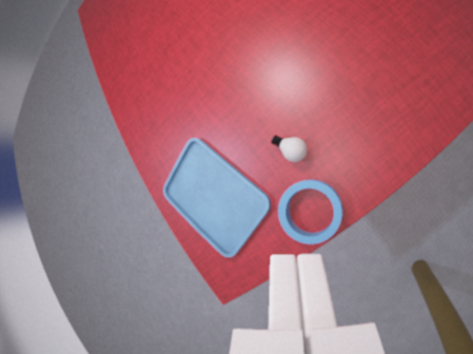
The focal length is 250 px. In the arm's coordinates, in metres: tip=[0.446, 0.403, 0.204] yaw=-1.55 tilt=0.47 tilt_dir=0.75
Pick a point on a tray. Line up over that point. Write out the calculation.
Tray: pixel (215, 197)
Going straight down, the gripper lands at: (337, 197)
Gap right in the image ≈ -0.220 m
Gap up in the image ≈ -0.011 m
Image right, in the arm's axes = (cos(yaw), sin(yaw)) = (cos(-1.55), sin(-1.55)) = (0.021, -1.000)
Image up, in the arm's axes = (-sin(yaw), cos(yaw)) = (1.000, 0.021)
Move = gap right * image right + gap up * image up = -0.220 * (0.021, -1.000) + (-0.011) * (1.000, 0.021) = (-0.016, 0.220) m
Target = tip + move = (0.446, 0.403) + (-0.016, 0.220) = (0.430, 0.623) m
Distance to move = sqrt((-0.016)^2 + 0.220^2) = 0.221 m
Already lined up (within 0.02 m)? 0.221 >= 0.02, so no
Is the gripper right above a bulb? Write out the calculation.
Bulb: pixel (291, 148)
Going straight down, the gripper lands at: (337, 197)
Gap right in the image ≈ -0.067 m
Gap up in the image ≈ 0.073 m
Image right, in the arm's axes = (cos(yaw), sin(yaw)) = (cos(-1.55), sin(-1.55)) = (0.021, -1.000)
Image up, in the arm's axes = (-sin(yaw), cos(yaw)) = (1.000, 0.021)
Move = gap right * image right + gap up * image up = -0.067 * (0.021, -1.000) + 0.073 * (1.000, 0.021) = (0.072, 0.069) m
Target = tip + move = (0.446, 0.403) + (0.072, 0.069) = (0.518, 0.472) m
Distance to move = sqrt(0.072^2 + 0.069^2) = 0.100 m
Lined up (within 0.02 m)? 0.100 >= 0.02, so no
